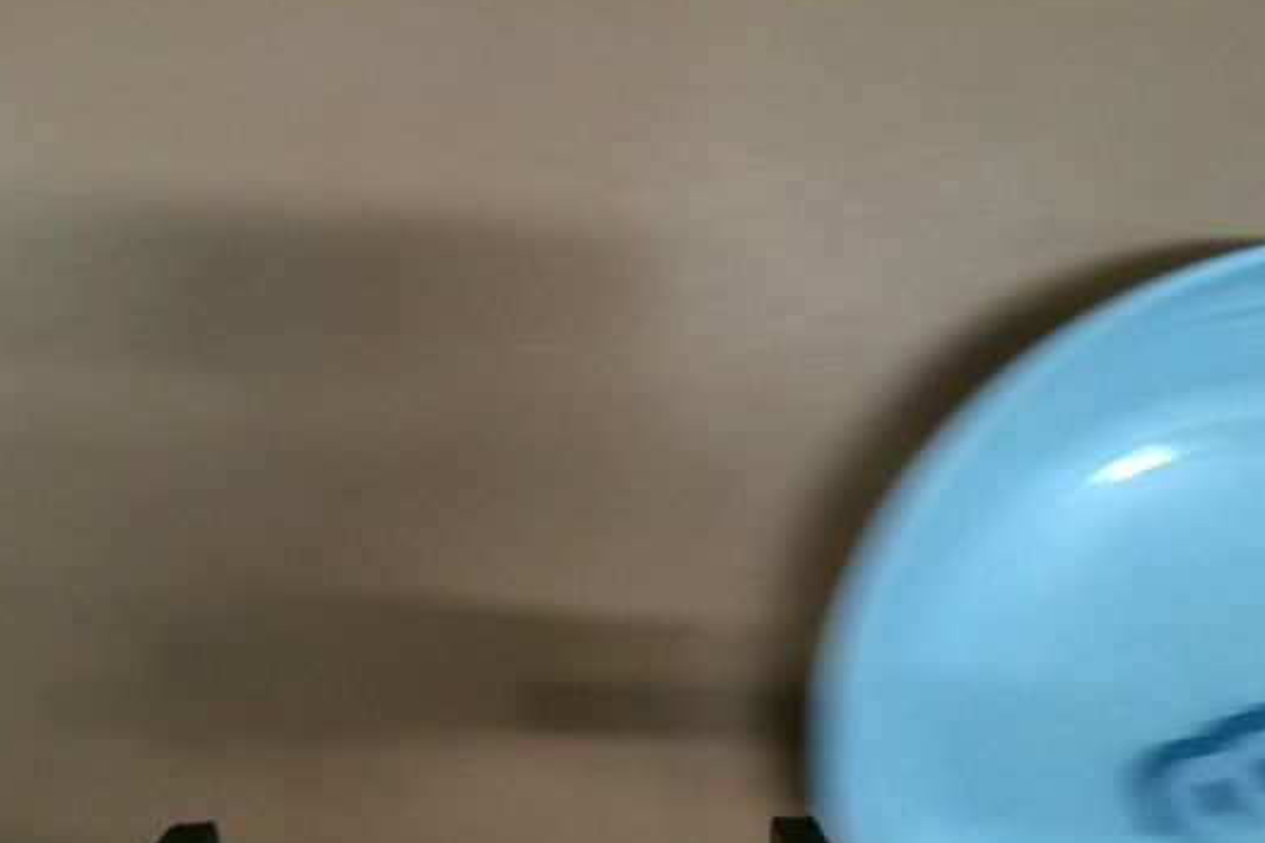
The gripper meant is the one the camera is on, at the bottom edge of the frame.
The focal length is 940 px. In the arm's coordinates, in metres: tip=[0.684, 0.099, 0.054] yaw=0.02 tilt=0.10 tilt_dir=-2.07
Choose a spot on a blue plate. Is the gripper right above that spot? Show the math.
Blue plate: at (1071, 670)
Where the gripper would land: (521, 703)
Error right in the picture ≈ 0.123 m
Error up in the picture ≈ 0.011 m
Picture right, in the arm's axes = (cos(yaw), sin(yaw)) = (cos(0.02), sin(0.02)) = (1.000, 0.020)
Picture up, in the arm's axes = (-sin(yaw), cos(yaw)) = (-0.020, 1.000)
Move = error right × picture right + error up × picture up = 0.123 × (1.000, 0.020) + 0.011 × (-0.020, 1.000) = (0.123, 0.013) m
Target = tip + move = (0.684, 0.099) + (0.123, 0.013) = (0.807, 0.112) m
Length of the move = √(0.123² + 0.013²) = 0.124 m
Lined up (within 0.02 m)? 0.124 ≥ 0.02, so no
